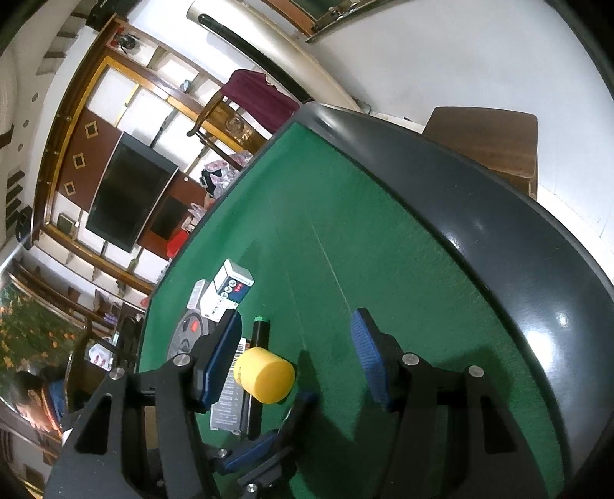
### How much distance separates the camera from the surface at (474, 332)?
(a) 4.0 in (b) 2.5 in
a

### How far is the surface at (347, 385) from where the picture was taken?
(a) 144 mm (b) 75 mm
a

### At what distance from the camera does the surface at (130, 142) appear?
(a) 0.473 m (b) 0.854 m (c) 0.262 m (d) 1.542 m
d

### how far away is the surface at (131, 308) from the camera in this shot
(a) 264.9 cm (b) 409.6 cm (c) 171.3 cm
a

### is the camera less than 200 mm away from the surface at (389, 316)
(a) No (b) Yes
b

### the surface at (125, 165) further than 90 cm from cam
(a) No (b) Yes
b

